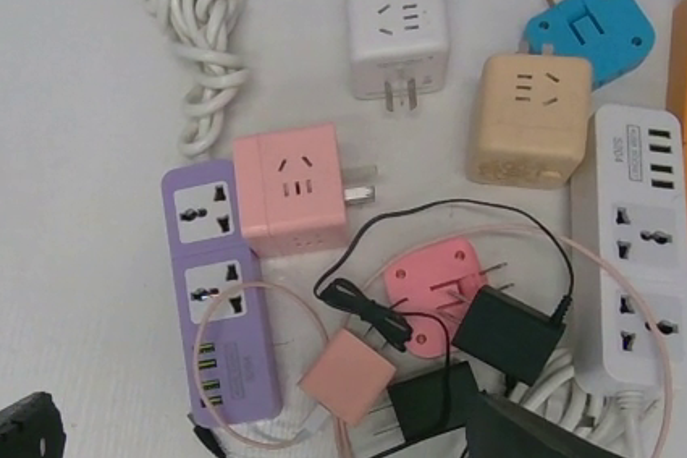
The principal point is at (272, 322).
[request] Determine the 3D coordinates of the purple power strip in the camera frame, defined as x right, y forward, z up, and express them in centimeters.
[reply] (-3.3, 41.3, 3.5)
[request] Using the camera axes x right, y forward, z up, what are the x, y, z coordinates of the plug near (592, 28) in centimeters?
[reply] (18.9, 40.9, 17.3)
